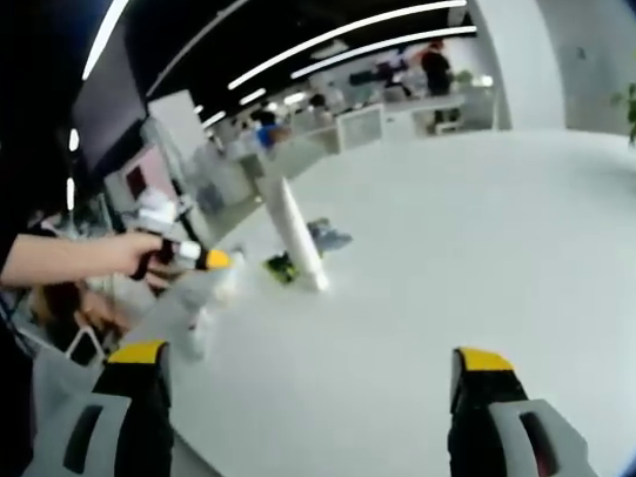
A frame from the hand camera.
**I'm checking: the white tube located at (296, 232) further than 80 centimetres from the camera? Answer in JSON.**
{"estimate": false}

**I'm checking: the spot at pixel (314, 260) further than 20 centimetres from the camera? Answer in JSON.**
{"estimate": true}

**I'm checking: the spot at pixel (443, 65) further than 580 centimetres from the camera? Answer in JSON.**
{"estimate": false}

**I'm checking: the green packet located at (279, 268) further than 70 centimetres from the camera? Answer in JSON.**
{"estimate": false}

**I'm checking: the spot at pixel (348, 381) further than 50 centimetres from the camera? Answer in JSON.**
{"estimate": false}

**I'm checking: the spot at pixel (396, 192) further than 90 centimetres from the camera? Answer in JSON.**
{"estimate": false}

